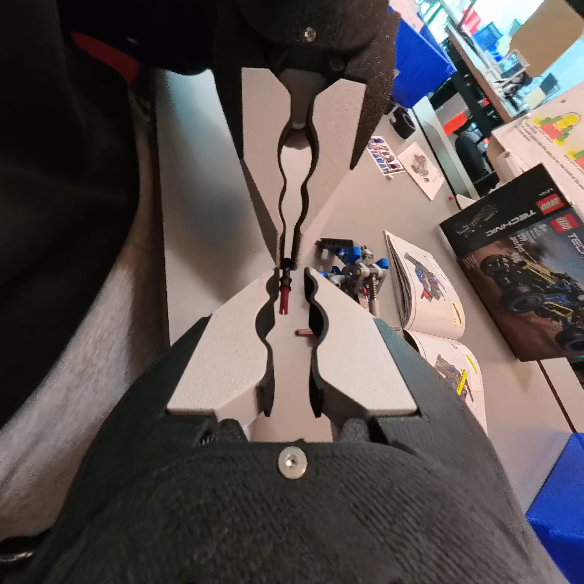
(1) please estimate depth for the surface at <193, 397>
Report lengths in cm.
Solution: 6.6 cm
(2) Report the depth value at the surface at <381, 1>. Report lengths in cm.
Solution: 11.4 cm
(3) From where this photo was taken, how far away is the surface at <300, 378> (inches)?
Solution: 7.3 in
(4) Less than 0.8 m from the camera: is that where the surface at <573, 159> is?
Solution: yes
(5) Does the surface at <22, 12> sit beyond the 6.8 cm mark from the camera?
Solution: yes
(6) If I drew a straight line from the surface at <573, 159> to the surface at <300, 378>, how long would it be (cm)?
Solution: 57.3 cm
